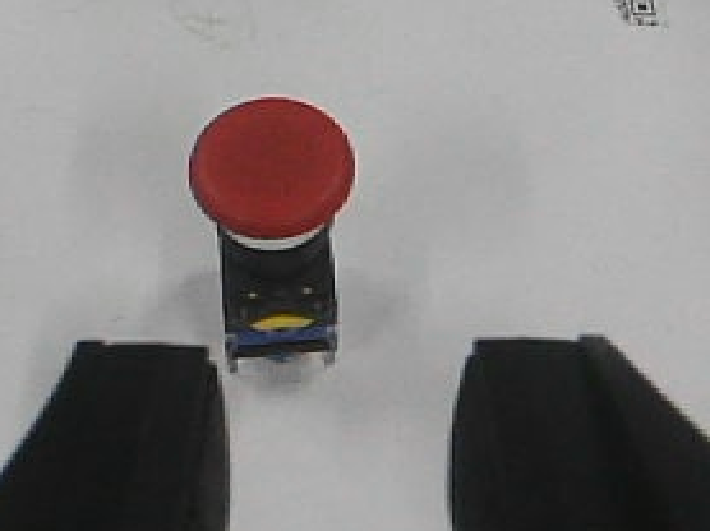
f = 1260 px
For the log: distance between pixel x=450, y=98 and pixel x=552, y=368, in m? 0.298 metres.
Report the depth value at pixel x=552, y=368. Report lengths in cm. 10.5 centimetres.
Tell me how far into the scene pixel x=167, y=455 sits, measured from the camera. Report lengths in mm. 94 millimetres.
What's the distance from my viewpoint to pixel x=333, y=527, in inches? 13.0 inches.
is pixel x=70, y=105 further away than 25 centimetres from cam Yes.
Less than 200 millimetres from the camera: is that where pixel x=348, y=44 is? No.
